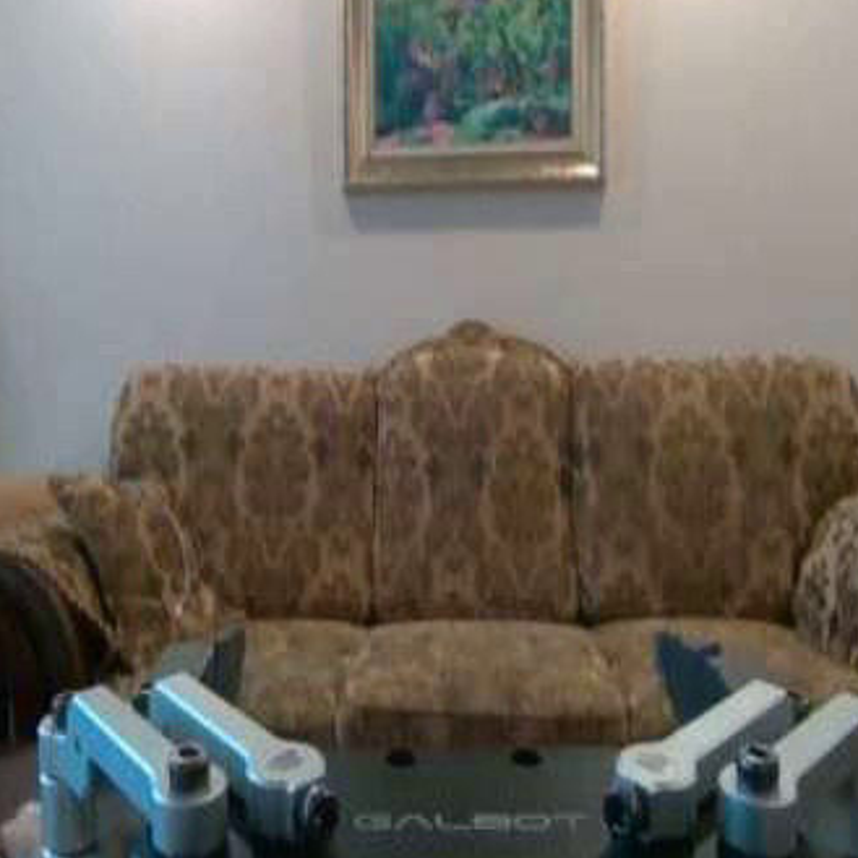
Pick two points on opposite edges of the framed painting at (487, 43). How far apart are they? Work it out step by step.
Actual size: about 78.7 cm
Endpoints: (342, 47), (603, 41)
Size in the image = sqrt((603 - 342)^2 + (47 - 41)^2) = 261 px
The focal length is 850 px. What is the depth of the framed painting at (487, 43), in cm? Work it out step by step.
Depth = focal length * actual size / size in the image = 850 * 78.7 / 261 = 256.3 cm
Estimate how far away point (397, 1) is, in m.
2.588
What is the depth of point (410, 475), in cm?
227.6
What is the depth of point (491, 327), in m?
2.578
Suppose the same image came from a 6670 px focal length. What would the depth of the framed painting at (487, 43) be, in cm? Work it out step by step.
Depth = focal length * actual size / size in the image = 6670 * 78.7 / 261 = 2011.2 cm
